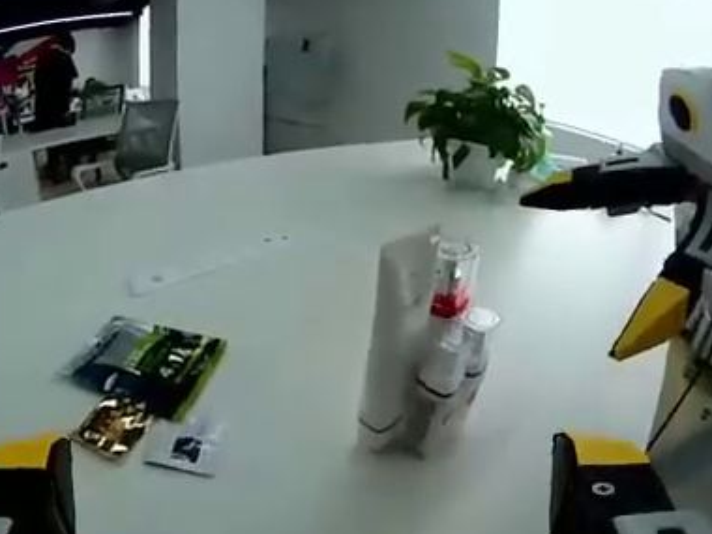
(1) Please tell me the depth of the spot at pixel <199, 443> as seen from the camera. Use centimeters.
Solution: ~28.8cm.
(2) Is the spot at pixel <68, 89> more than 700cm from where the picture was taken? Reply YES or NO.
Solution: NO.
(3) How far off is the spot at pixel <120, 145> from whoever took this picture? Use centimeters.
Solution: ~191.3cm.
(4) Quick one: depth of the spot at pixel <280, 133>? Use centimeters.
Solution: ~374.5cm.
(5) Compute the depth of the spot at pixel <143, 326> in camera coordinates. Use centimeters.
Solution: ~41.0cm.
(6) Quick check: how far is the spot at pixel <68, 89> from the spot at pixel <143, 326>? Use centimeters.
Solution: ~411.0cm.
